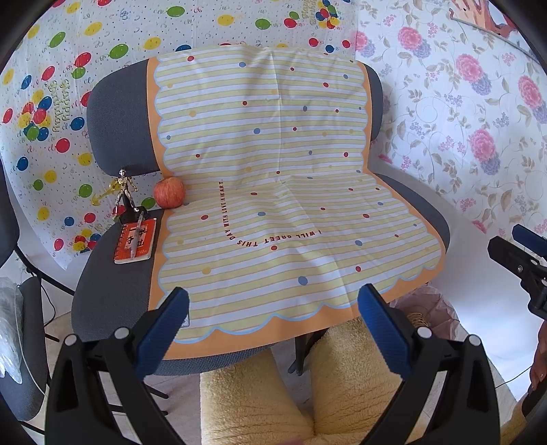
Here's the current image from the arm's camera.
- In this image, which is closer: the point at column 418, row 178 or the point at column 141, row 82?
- In the depth comparison of the point at column 418, row 178 and the point at column 141, row 82, the closer one is the point at column 141, row 82.
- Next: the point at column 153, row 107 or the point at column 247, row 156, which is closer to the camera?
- Of the point at column 247, row 156 and the point at column 153, row 107, the one nearer the lens is the point at column 153, row 107.
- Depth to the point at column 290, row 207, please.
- As far as I can tell, the point at column 290, row 207 is 0.422 metres from the camera.
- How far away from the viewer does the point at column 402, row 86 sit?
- The depth of the point at column 402, row 86 is 0.553 metres.
